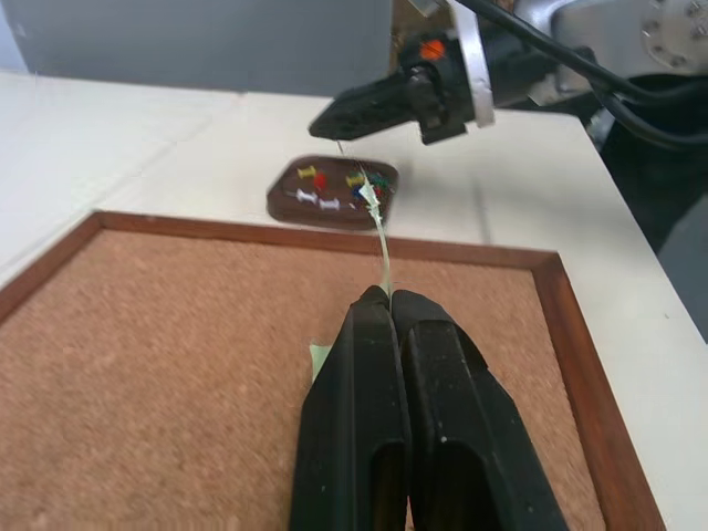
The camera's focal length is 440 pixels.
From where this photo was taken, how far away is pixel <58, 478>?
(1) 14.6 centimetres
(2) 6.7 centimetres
1
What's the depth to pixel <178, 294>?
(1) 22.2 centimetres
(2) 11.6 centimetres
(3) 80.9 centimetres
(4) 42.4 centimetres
1
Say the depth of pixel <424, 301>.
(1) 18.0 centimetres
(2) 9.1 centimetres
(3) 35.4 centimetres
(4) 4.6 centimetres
2
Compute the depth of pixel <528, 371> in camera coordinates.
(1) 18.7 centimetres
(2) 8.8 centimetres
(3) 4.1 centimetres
1
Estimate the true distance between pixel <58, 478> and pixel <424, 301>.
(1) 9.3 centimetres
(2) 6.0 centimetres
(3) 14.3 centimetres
3
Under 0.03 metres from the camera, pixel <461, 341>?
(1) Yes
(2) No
2
